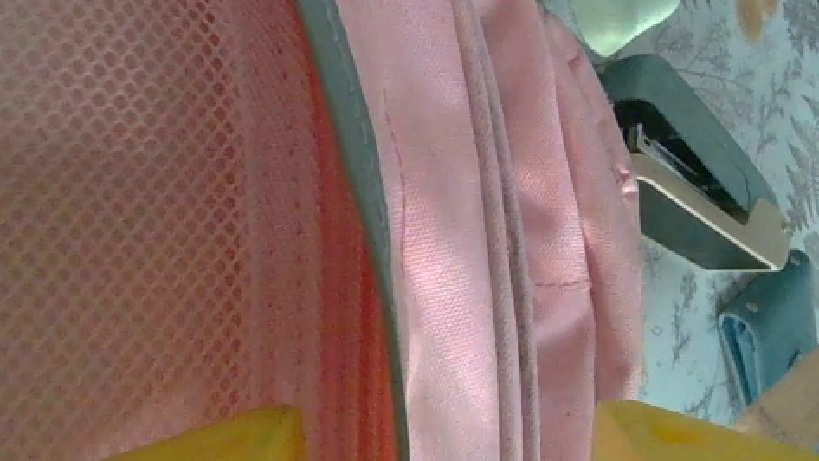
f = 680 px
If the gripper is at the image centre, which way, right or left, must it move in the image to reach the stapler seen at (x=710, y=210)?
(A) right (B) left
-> A
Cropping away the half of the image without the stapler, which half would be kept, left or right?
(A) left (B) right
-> B
